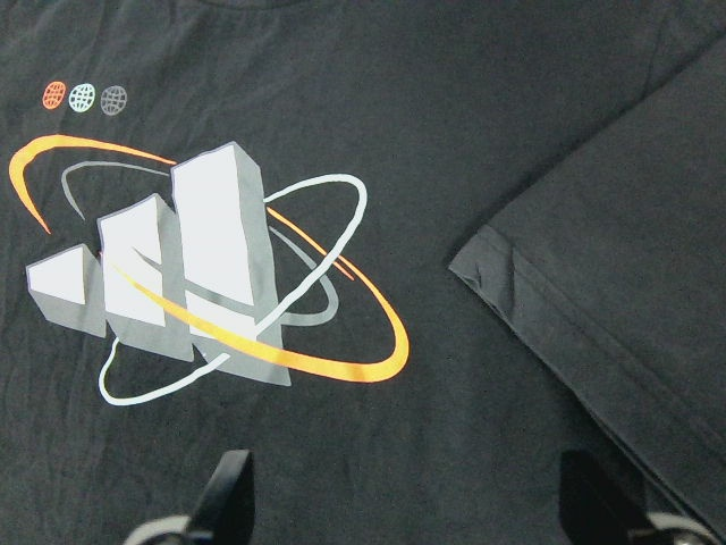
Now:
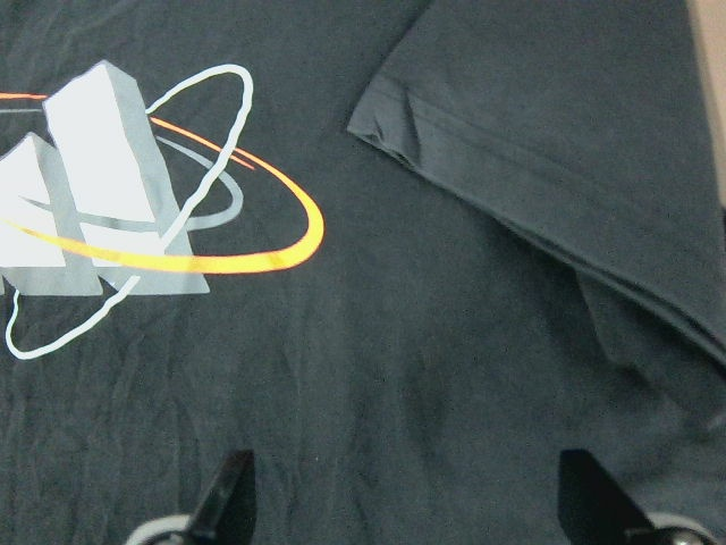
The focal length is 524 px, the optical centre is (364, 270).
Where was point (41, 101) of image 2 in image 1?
[170, 167]
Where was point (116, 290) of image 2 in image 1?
[206, 361]
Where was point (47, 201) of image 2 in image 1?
[159, 261]
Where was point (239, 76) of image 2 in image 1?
[356, 188]
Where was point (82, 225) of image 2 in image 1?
[186, 292]
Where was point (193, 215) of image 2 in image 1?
[289, 310]
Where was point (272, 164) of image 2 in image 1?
[371, 279]
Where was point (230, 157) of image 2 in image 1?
[333, 263]
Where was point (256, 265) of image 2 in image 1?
[338, 372]
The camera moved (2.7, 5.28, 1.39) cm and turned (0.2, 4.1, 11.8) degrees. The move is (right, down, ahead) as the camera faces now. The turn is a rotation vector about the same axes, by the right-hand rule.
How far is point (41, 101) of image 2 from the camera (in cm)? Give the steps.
Match in image 1: (170, 167)
Lens distortion: small
Corrected for the turn = (170, 167) rotated by (-0.2, -4.1, -11.8) degrees = (109, 213)
Disparity in y = 213 - 101 = 112 px
Pixels from centre = 213 - 270 = -57 px
Depth = (focal length * move down - pixels from centre * move ahead) / disparity = (524 * 5.28 - (-57) * 1.39) / 112 = (2766.72 - (-79.23)) / 112 = 2845.95 / 112 = 25.4 cm
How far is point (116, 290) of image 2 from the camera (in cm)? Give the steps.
Match in image 1: (206, 361)
Lens distortion: small
Corrected for the turn = (206, 361) rotated by (-0.2, -4.1, -11.8) degrees = (187, 400)
Disparity in y = 400 - 290 = 110 px
Pixels from centre = 400 - 270 = 130 px
Depth = (focal length * move down - pixels from centre * move ahead) / disparity = (524 * 5.28 - 130 * 1.39) / 110 = (2766.72 - 180.7) / 110 = 2586.02 / 110 = 23.5 cm
